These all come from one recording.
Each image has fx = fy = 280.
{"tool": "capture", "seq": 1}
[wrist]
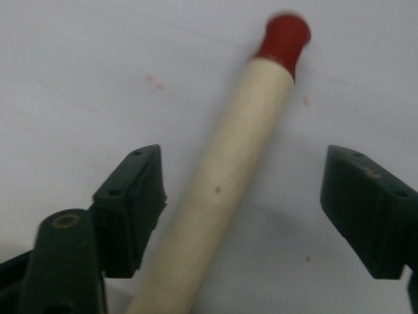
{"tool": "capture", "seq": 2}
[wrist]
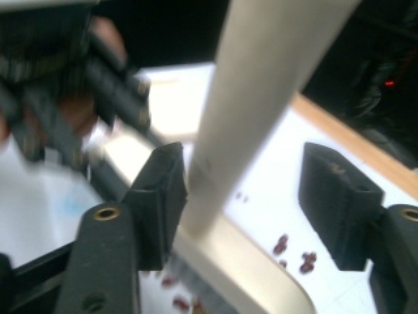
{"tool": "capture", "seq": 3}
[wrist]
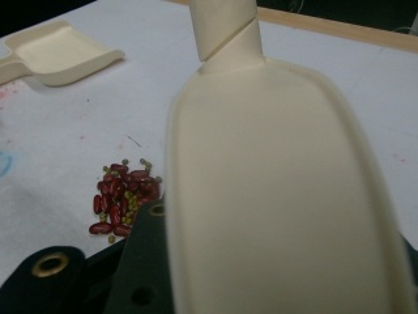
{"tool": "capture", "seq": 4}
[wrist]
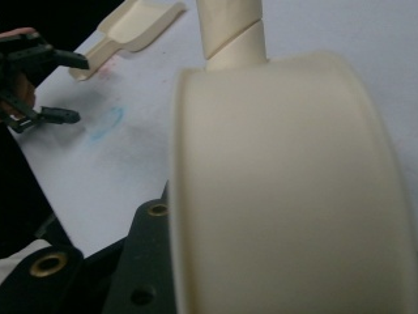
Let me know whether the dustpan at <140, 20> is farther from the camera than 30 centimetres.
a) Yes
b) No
a

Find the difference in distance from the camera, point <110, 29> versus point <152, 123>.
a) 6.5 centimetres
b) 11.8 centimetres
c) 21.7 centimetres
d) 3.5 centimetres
c

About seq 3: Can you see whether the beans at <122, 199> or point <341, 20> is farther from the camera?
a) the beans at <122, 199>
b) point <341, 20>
b

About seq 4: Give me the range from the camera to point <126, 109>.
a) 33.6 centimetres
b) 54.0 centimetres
a

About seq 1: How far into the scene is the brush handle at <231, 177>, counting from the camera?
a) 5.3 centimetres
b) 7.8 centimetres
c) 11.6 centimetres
c

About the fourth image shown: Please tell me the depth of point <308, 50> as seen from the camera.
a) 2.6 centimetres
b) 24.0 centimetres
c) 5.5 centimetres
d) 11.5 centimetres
b

